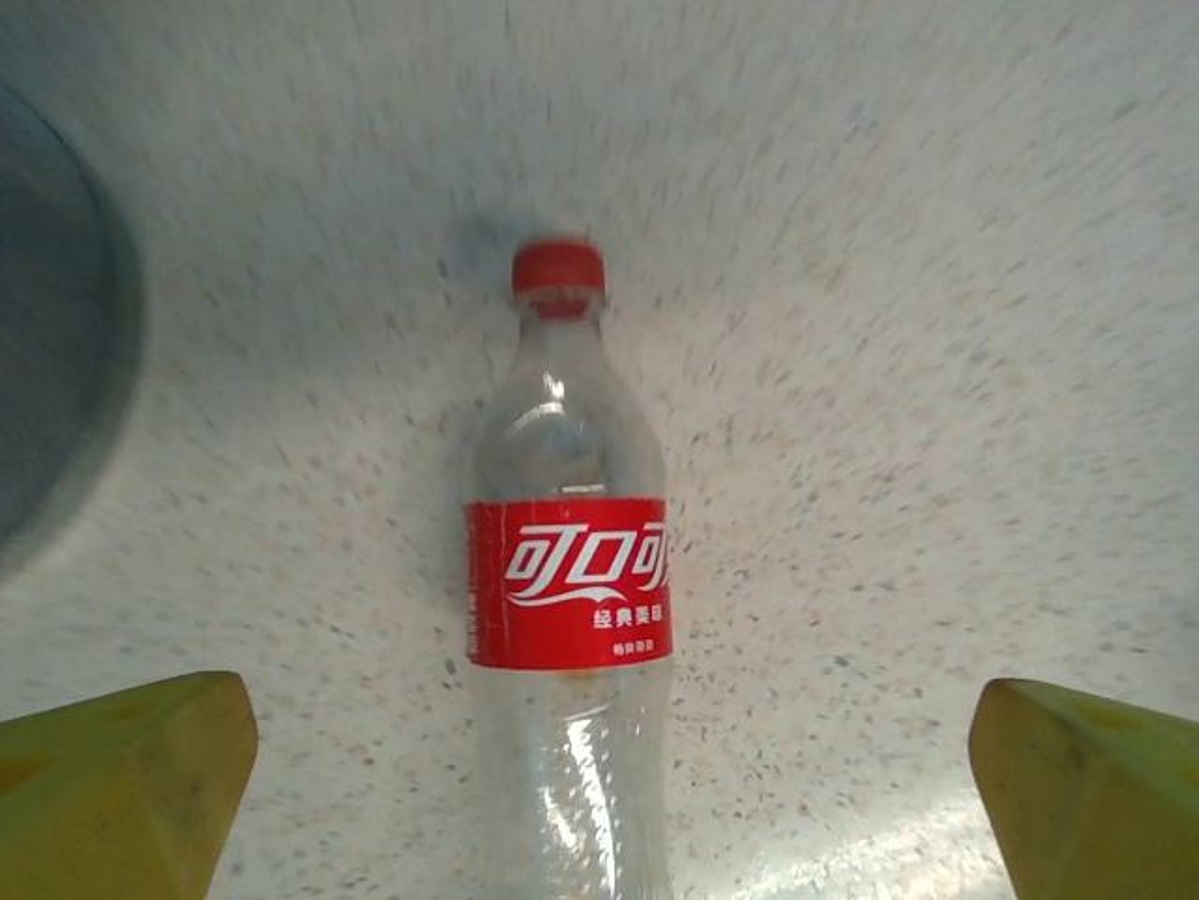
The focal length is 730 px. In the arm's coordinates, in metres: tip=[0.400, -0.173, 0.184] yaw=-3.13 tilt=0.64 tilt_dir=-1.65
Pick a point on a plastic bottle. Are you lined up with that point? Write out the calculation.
Plastic bottle: at (568, 638)
Going straight down, the gripper lands at: (584, 643)
Error right in the picture: about -0.004 m
Error up in the picture: about 0.001 m
Picture right, in the arm's axes = (cos(yaw), sin(yaw)) = (cos(-3.13), sin(-3.13)) = (-1.000, -0.012)
Picture up, in the arm's axes = (-sin(yaw), cos(yaw)) = (0.012, -1.000)
Move = error right * picture right + error up * picture up = -0.004 * (-1.000, -0.012) + 0.001 * (0.012, -1.000) = (0.004, -0.001) m
Goal = tip + move = (0.400, -0.173) + (0.004, -0.001) = (0.404, -0.174) m
Distance to move = sqrt(0.004^2 + (-0.001)^2) = 0.004 m
Lined up (within 0.02 m)? 0.004 < 0.02, so yes
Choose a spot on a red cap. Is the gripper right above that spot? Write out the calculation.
Red cap: at (547, 261)
Going straight down, the gripper lands at: (584, 643)
Error right in the picture: about -0.012 m
Error up in the picture: about 0.112 m
Picture right, in the arm's axes = (cos(yaw), sin(yaw)) = (cos(-3.13), sin(-3.13)) = (-1.000, -0.012)
Picture up, in the arm's axes = (-sin(yaw), cos(yaw)) = (0.012, -1.000)
Move = error right * picture right + error up * picture up = -0.012 * (-1.000, -0.012) + 0.112 * (0.012, -1.000) = (0.013, -0.112) m
Goal = tip + move = (0.400, -0.173) + (0.013, -0.112) = (0.413, -0.285) m
Distance to move = sqrt(0.013^2 + (-0.112)^2) = 0.113 m
Lined up (within 0.02 m)? 0.113 >= 0.02, so no
